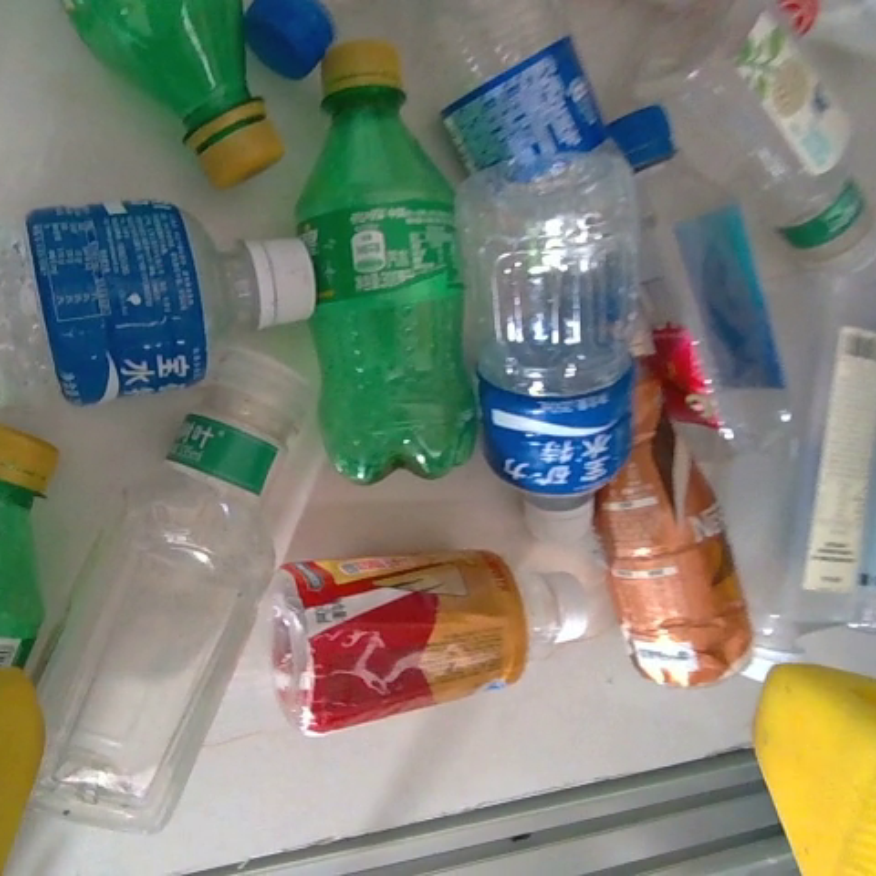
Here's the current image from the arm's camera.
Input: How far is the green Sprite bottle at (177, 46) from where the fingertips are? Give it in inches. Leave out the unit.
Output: 8.7
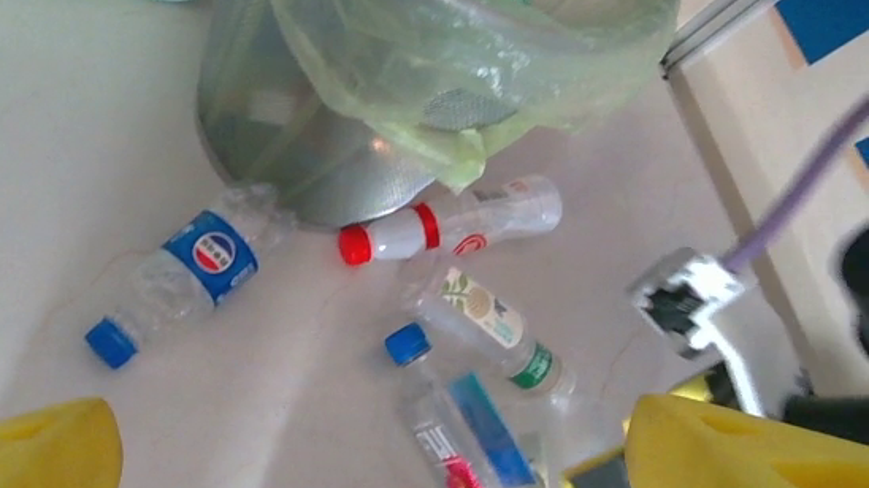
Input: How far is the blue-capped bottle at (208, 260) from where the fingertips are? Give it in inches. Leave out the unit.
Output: 12.9
